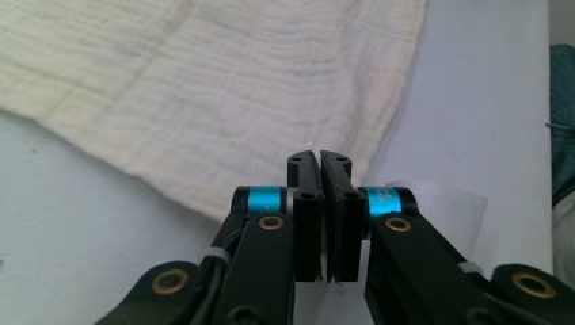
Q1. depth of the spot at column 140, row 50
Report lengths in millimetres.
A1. 162 mm.

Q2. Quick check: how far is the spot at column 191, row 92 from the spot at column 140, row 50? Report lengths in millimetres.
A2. 43 mm.

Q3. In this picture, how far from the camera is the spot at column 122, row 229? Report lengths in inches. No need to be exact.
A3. 5 in.

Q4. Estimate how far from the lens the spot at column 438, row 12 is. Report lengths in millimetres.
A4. 192 mm.

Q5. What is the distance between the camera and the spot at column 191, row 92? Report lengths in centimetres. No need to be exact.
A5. 15 cm.

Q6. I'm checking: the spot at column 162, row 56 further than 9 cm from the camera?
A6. Yep.

